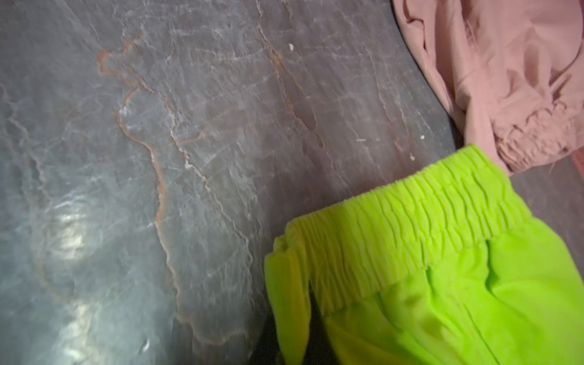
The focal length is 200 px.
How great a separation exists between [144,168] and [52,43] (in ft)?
0.239

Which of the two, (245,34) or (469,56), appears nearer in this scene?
(245,34)

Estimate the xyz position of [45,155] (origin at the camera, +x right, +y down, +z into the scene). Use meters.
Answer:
(-0.107, -0.009, 0.090)

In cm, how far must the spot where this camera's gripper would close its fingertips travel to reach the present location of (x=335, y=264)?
2.6

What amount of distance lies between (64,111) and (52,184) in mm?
33

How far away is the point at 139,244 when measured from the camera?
3.73 inches

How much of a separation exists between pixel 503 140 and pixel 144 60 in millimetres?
307

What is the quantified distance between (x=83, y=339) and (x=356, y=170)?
16.5 centimetres

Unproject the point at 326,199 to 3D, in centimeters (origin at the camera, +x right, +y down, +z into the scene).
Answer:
(2.6, 1.4, 13.9)

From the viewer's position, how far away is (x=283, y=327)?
67 millimetres

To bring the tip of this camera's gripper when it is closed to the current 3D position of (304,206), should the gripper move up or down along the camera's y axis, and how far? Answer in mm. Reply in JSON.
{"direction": "up", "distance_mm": 33}

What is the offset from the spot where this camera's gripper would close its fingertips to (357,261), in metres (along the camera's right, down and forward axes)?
(0.034, -0.012, 0.006)

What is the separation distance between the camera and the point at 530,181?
25.9cm

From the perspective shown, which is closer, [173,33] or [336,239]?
[336,239]

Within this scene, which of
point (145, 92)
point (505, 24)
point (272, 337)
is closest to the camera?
point (272, 337)

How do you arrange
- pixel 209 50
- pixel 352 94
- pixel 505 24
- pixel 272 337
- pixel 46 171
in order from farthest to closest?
1. pixel 505 24
2. pixel 352 94
3. pixel 209 50
4. pixel 46 171
5. pixel 272 337

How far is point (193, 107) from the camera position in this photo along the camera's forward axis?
0.393 feet

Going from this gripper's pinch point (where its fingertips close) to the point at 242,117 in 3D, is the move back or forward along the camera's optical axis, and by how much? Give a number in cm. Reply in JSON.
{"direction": "forward", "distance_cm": 3.6}

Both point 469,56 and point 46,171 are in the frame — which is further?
point 469,56

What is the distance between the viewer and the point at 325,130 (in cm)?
15.3

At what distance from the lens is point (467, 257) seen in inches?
4.57

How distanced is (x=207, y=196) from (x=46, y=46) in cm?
10.2

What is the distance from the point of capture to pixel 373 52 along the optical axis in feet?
0.654

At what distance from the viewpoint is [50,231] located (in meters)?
0.085

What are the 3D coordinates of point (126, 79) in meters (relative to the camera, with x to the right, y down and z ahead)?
(-0.087, -0.049, 0.110)

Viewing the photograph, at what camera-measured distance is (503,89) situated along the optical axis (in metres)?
0.195

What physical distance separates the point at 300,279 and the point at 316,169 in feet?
0.254
